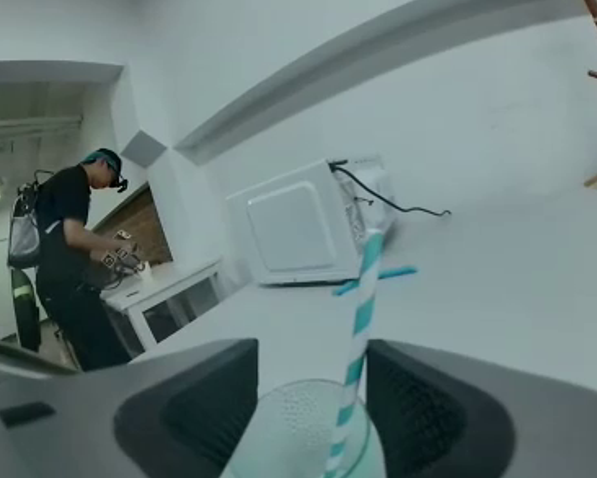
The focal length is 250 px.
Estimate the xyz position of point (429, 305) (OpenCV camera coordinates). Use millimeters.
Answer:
(197, 103, 341)

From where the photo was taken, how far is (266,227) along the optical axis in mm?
556

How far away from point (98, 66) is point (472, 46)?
6.706 feet

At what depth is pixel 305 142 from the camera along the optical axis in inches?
44.04

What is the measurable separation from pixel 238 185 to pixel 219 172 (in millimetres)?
187

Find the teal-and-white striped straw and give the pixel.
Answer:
(362, 312)

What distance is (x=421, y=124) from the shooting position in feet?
2.719

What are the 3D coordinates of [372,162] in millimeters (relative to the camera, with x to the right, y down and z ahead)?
(216, -221, 674)

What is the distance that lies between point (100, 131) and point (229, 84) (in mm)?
2257

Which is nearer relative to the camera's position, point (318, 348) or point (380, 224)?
point (318, 348)

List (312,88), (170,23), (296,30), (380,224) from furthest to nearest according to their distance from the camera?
(170,23), (312,88), (296,30), (380,224)

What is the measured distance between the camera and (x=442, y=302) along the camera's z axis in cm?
33.5

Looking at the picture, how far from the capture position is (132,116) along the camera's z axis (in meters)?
1.280

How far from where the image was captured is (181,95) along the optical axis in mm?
1249

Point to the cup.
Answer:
[305, 459]

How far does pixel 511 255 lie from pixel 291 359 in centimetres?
42.4

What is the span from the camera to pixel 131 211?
2392 millimetres

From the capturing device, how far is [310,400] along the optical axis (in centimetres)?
14.2
